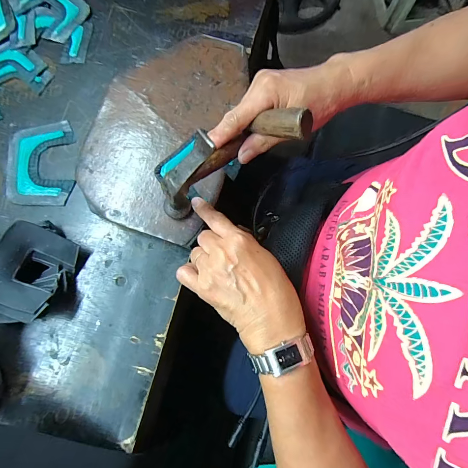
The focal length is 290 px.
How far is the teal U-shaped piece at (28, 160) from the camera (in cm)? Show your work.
Endpoints: (41, 125), (41, 205)
Real size ≈ 9.9 cm
Apparent size = 205 − 125 = 80 px
Depth = focal length × real size / apparent size = 290 × 9.9 / 80 = 35.9 cm
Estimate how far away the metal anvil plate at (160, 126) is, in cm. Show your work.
Endpoints: (202, 35), (138, 232)
Real size ≈ 25.7 cm
Apparent size = √((202 − 138)² + (232 − 35)²) = 207 px
Depth = focal length × real size / apparent size = 290 × 25.7 / 207 = 36.0 cm
